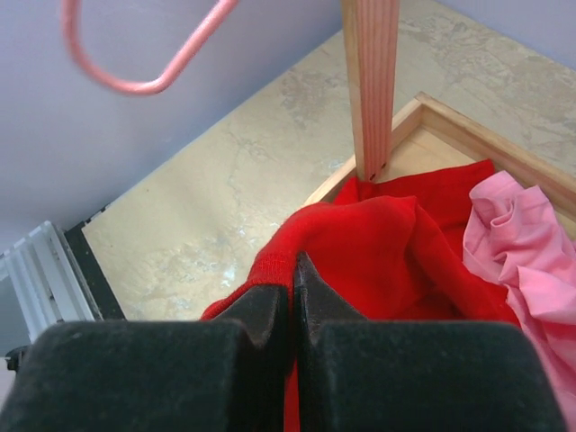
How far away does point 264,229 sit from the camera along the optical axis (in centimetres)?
49.3

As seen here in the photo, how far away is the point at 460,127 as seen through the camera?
17.33 inches

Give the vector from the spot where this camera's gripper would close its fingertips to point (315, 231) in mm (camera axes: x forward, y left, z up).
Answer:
(2, -10, 11)

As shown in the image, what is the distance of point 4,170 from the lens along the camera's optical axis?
18.68 inches

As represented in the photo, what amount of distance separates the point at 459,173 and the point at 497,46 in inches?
9.85

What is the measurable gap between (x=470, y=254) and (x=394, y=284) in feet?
0.709

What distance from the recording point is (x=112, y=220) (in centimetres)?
55.6

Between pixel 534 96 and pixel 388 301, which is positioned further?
pixel 534 96

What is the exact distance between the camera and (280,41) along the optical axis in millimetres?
606

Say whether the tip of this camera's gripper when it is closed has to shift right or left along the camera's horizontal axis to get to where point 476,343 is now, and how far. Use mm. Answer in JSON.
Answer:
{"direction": "right", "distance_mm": 18}

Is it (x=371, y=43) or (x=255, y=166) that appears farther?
(x=255, y=166)

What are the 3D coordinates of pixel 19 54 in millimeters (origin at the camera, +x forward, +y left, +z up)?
(401, 315, 191)

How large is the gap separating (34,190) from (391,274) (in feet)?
1.800

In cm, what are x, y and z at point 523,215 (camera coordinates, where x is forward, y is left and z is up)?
(38.2, -25.0, 0.6)

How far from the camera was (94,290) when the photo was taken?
0.516 metres

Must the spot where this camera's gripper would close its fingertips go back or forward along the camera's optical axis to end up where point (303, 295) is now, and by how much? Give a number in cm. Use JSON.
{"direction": "back", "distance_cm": 5.5}

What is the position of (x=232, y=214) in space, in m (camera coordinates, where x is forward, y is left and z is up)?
(0.513, 0.089, 0.009)

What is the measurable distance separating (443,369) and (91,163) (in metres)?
0.616

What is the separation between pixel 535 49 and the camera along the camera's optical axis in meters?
0.520

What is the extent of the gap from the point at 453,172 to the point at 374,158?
108 mm

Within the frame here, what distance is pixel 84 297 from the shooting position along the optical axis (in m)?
0.511

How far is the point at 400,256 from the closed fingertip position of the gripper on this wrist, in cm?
7.7

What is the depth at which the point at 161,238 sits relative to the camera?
52.3 centimetres

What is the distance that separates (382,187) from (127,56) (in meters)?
0.386

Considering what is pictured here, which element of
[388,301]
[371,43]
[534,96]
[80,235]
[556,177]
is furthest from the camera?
[80,235]

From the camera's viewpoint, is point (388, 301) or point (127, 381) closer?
point (127, 381)

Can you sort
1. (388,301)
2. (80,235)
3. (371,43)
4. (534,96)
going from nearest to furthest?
(388,301) → (371,43) → (534,96) → (80,235)
